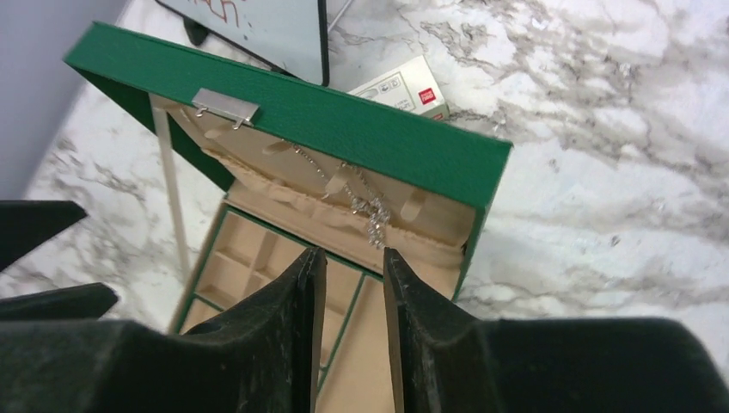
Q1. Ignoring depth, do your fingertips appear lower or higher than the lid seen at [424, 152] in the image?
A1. lower

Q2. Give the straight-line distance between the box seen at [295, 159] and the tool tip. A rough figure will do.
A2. 9 centimetres

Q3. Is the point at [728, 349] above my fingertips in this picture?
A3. no

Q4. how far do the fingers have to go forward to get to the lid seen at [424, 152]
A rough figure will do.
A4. 2 centimetres

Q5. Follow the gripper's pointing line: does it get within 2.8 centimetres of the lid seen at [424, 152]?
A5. no

